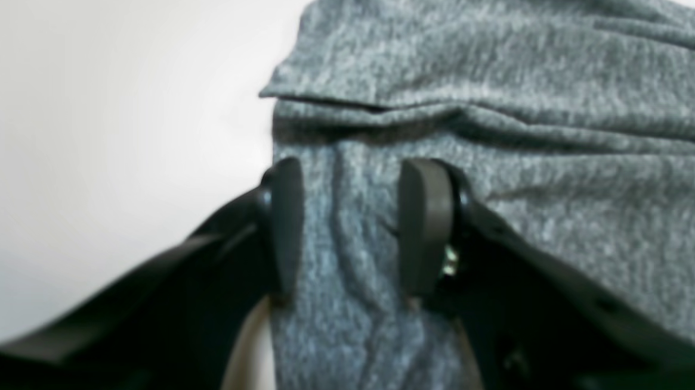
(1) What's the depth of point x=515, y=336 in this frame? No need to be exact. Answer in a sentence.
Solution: In this image, the depth of point x=515, y=336 is roughly 7 cm.
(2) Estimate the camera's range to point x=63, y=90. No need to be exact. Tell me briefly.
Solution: The range from the camera to point x=63, y=90 is 16 cm.
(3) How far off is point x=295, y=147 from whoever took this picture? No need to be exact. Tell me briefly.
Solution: Judging by eye, point x=295, y=147 is 13 cm from the camera.
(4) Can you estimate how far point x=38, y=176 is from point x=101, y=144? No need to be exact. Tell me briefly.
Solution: The distance of point x=101, y=144 from point x=38, y=176 is about 3 cm.
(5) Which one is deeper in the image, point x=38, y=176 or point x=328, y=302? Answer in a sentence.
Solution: Comparing point x=328, y=302 with point x=38, y=176, the object at greater depth is point x=38, y=176.
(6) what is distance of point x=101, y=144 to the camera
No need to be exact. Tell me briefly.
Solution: From the lens, point x=101, y=144 is about 15 cm away.
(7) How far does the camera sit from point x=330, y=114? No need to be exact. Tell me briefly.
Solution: Along the camera's viewing axis, point x=330, y=114 is 12 cm out.
